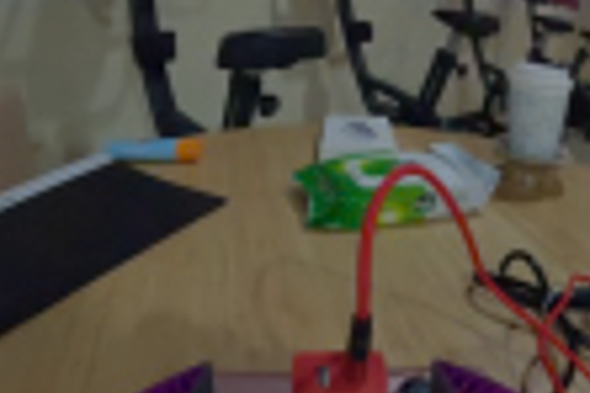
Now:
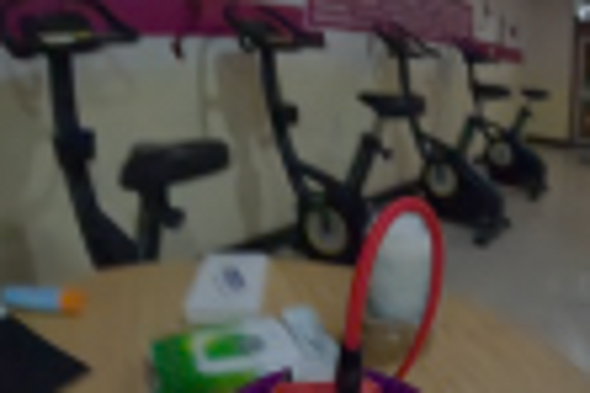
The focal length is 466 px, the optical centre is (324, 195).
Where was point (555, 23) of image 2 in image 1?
out of view
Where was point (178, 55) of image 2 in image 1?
out of view
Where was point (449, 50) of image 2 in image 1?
out of view
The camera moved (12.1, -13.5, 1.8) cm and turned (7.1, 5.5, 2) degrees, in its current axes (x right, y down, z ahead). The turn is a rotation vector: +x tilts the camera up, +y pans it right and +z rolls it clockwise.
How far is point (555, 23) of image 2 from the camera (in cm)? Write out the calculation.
In image 1: out of view, so can't triangulate
Depth ≈ 636.4 cm
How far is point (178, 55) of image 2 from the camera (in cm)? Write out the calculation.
In image 1: out of view, so can't triangulate
Depth ≈ 214.2 cm
